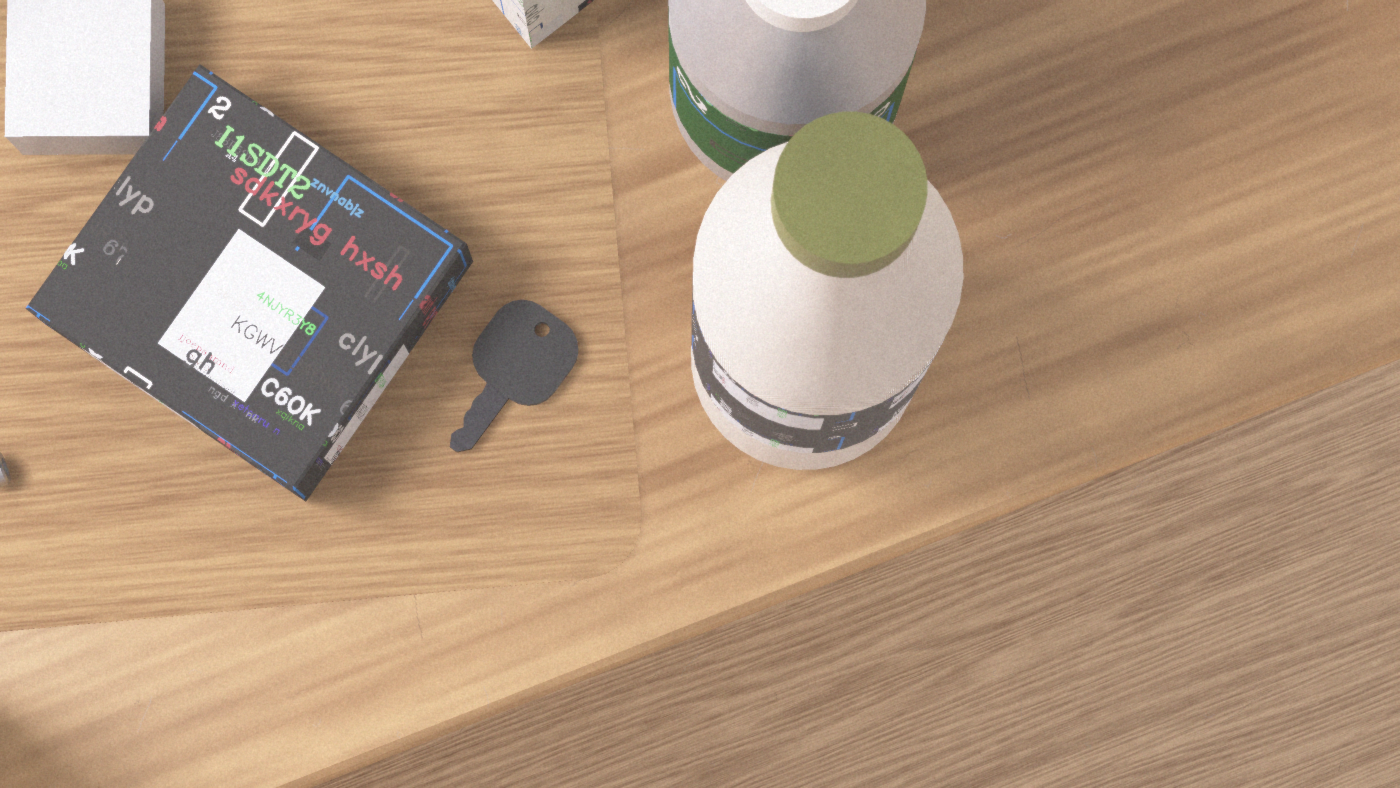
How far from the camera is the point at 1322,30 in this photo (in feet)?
2.870

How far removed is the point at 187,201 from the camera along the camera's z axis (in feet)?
2.746

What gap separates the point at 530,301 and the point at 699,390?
0.052 meters

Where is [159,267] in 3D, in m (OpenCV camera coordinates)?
(-0.138, -0.032, 0.835)

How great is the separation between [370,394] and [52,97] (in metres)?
0.113

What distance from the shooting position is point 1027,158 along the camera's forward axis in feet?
2.853

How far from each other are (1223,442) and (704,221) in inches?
40.97

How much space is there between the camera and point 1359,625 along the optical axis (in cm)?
171.4

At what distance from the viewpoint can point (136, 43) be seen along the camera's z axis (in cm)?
84.8

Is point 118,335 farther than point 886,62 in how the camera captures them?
Yes

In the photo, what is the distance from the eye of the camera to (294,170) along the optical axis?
0.838m

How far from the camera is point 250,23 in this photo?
0.873 meters

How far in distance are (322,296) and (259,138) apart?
1.74 inches

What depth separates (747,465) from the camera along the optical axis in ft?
2.816

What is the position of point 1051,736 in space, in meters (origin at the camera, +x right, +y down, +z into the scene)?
(0.183, 0.179, 1.706)

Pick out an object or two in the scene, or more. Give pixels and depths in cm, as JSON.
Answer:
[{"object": "key", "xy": [516, 365], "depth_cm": 85.8}, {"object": "block", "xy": [83, 75], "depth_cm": 84.6}]

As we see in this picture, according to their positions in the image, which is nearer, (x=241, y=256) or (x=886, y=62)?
(x=886, y=62)

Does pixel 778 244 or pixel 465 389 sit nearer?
pixel 778 244
